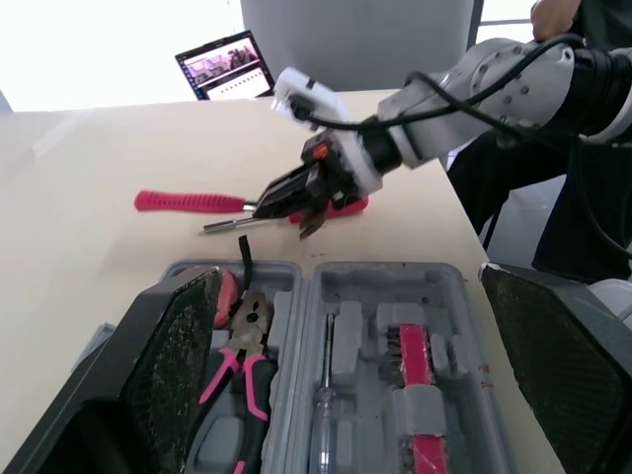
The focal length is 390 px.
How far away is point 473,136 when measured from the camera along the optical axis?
0.279m

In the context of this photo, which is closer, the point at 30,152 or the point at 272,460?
the point at 272,460

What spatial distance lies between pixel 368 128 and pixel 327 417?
191 mm

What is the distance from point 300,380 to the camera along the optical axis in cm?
23.6

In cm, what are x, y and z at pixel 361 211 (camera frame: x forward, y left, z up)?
(40.0, -4.5, 2.7)

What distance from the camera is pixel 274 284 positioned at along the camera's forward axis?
1.040 feet

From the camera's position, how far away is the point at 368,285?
1.005ft

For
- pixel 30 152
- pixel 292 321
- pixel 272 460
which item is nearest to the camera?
pixel 272 460

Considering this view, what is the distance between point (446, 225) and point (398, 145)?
121mm

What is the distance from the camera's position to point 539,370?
77 mm

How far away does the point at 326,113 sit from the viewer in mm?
283

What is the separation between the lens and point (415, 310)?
27.4 centimetres

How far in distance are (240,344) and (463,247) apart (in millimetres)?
212

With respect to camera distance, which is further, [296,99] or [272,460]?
[296,99]

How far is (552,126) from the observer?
28.2cm

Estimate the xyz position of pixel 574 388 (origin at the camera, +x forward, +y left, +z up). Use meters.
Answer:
(0.067, -0.044, -0.026)

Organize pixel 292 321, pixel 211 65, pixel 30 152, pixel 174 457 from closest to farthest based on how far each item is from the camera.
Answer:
pixel 174 457 → pixel 292 321 → pixel 30 152 → pixel 211 65

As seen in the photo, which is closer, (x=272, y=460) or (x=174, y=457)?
(x=174, y=457)

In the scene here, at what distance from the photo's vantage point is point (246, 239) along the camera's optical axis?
1.106ft

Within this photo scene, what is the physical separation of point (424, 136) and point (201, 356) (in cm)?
24.1

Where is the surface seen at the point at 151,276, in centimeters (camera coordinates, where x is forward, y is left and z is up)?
(35.6, 15.2, -3.5)

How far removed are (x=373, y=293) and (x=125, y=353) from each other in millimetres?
251

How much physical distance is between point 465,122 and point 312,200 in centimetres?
12.8
